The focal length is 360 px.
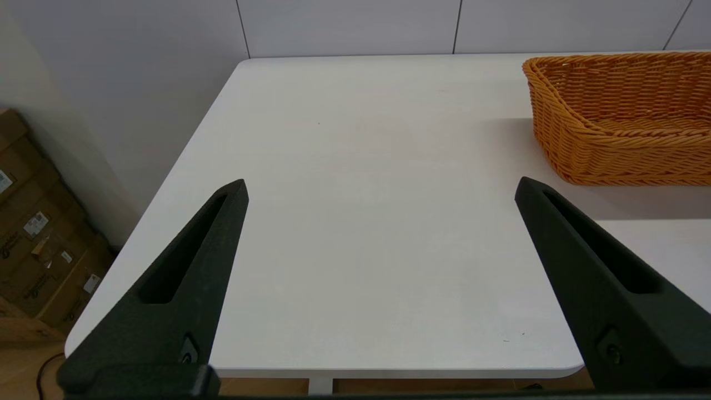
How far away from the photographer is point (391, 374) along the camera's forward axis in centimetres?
27.2

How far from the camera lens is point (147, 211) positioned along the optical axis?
38.6 centimetres

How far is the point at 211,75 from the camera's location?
2.351 feet

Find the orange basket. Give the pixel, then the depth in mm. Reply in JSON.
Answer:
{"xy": [622, 119], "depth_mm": 500}

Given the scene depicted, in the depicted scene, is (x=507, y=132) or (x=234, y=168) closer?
(x=234, y=168)

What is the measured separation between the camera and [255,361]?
0.895 feet

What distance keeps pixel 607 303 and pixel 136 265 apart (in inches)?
14.68

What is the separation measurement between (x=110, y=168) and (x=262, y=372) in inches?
38.47

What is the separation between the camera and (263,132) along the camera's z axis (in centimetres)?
50.0

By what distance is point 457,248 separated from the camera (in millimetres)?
351

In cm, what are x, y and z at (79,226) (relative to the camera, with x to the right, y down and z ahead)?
(-88.7, 6.9, 111.6)

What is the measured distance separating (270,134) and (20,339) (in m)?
1.220

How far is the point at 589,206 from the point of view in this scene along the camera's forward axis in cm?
39.1

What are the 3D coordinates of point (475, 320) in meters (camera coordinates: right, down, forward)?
(0.095, 0.096, 0.296)

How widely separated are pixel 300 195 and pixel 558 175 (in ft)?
1.008

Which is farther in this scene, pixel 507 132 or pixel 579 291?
pixel 507 132

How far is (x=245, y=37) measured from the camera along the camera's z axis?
2.177ft

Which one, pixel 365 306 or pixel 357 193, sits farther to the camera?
pixel 357 193
